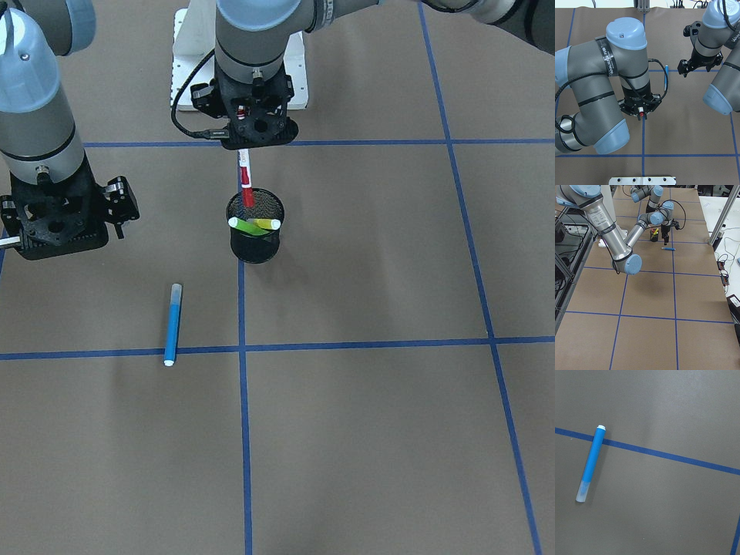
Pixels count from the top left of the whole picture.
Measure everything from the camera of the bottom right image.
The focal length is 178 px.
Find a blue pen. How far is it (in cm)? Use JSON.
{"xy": [591, 464], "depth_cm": 29.8}
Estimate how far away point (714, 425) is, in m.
0.319
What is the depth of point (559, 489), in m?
0.308
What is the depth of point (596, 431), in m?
0.299
